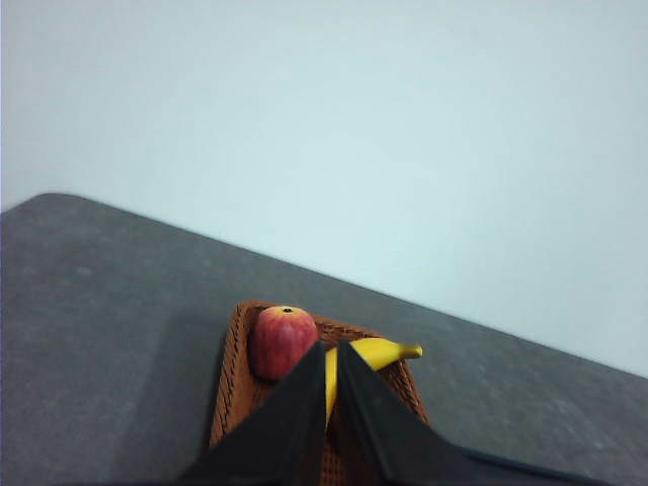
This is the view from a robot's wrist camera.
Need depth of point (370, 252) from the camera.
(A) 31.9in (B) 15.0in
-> A
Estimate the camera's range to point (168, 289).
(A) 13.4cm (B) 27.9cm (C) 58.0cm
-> C
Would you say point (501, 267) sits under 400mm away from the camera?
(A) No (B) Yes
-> A
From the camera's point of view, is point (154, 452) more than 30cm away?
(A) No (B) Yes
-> B
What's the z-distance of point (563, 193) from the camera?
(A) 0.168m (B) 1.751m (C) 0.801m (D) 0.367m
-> C
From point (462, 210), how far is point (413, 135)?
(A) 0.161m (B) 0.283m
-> A
